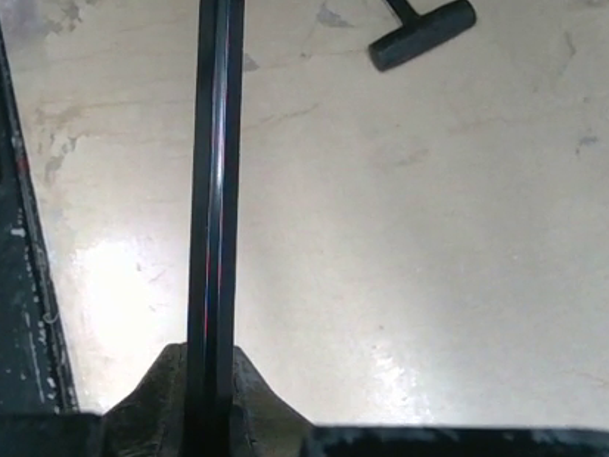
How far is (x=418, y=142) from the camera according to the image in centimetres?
44.2

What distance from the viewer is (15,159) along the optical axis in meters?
0.458

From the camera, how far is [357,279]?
0.423m

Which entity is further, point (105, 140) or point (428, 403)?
point (105, 140)

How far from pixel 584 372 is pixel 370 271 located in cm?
13.4

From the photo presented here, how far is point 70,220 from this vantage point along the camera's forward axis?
0.447 metres

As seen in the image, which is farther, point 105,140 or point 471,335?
point 105,140

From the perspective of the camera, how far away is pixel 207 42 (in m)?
0.106

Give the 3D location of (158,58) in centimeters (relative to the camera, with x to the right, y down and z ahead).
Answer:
(-11.2, -13.0, 47.2)

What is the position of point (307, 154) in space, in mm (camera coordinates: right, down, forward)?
(1, -52, 446)

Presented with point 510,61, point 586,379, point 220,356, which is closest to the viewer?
point 220,356

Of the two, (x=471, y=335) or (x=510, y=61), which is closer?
(x=471, y=335)

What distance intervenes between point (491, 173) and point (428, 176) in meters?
0.040

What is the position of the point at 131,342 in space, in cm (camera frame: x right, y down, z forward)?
(-11.6, 7.7, 42.3)

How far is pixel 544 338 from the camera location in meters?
0.407

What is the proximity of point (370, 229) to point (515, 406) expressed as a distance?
134 mm

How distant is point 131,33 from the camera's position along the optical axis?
1.573ft

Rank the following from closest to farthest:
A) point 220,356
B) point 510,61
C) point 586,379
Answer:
point 220,356 → point 586,379 → point 510,61

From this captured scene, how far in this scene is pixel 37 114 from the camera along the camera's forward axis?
1.539ft

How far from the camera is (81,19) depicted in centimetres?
48.6

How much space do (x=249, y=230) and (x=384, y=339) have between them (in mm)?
111

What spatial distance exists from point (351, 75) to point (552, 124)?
135 mm

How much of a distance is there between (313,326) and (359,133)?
0.442ft
